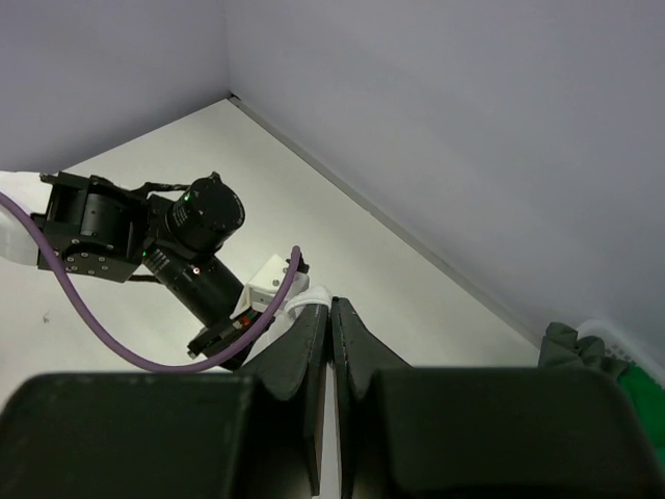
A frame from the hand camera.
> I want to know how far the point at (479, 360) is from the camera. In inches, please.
26.5 in
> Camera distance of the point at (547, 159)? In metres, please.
0.555 m
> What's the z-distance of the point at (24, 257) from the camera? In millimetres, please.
323 mm
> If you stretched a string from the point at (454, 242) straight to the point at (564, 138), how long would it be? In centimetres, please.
27.4 cm
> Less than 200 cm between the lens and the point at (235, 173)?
yep
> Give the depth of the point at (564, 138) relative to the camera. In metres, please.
0.525 m
